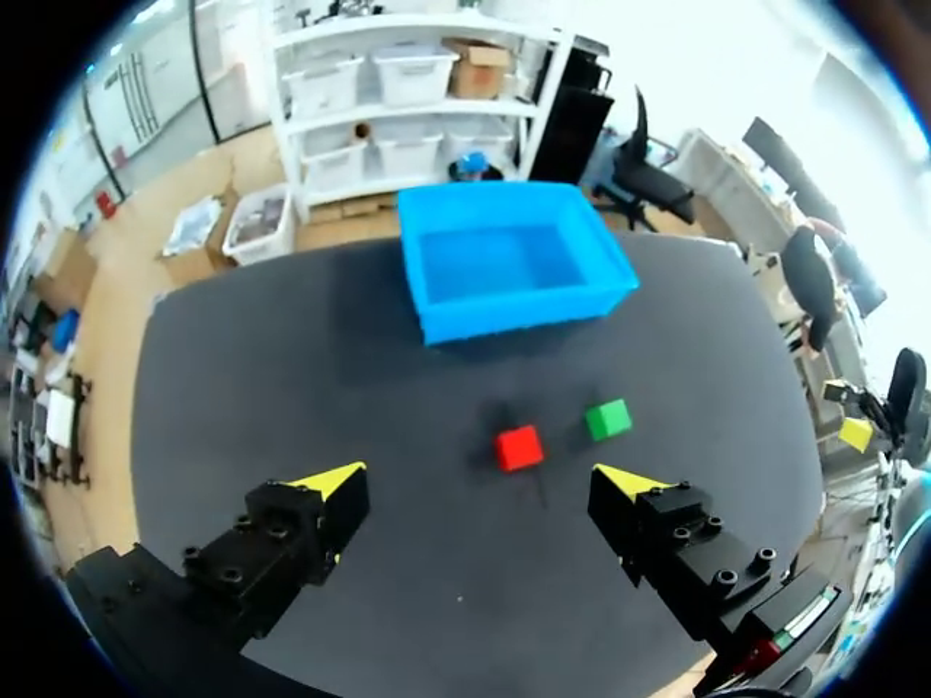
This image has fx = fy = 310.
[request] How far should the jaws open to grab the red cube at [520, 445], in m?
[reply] Approximately 0.038 meters
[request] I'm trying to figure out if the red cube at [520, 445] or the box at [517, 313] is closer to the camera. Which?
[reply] The red cube
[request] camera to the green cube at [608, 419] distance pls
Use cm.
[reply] Approximately 26.7 centimeters
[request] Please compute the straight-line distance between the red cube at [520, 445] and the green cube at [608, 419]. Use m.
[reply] Approximately 0.092 meters
